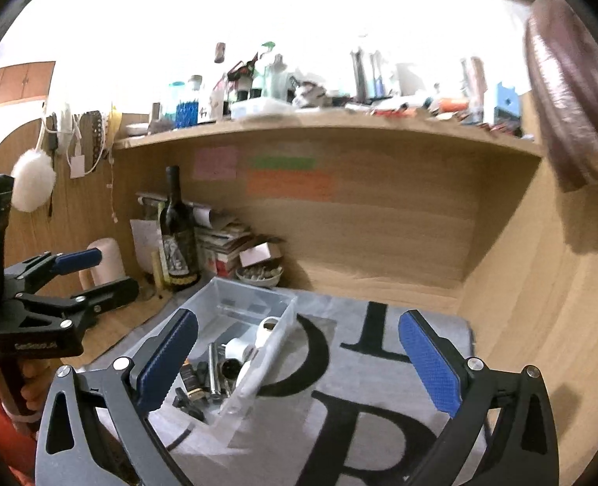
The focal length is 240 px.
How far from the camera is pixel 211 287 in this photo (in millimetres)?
409

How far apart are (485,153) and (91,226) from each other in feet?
2.535

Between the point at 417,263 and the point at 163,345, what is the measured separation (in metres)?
0.503

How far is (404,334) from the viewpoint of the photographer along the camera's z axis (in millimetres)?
103

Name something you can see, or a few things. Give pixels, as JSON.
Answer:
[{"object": "wooden desk", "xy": [538, 299]}]

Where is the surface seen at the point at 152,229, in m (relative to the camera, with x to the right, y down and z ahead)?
(-0.347, -0.033, 0.495)

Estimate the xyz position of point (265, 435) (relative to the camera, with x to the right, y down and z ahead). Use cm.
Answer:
(-3.9, 22.6, 21.6)

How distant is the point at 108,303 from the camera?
0.116 metres

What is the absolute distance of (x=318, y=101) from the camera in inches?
9.53

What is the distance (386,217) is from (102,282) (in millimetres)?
618

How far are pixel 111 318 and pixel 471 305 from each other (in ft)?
2.425

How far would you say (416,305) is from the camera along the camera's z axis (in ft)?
1.641

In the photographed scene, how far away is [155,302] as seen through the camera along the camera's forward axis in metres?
0.466

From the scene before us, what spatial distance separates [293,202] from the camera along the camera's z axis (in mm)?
528

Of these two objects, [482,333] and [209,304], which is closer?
[482,333]

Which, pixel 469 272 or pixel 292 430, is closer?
pixel 292 430

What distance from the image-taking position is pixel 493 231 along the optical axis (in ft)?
1.037

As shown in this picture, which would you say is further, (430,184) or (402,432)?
(430,184)
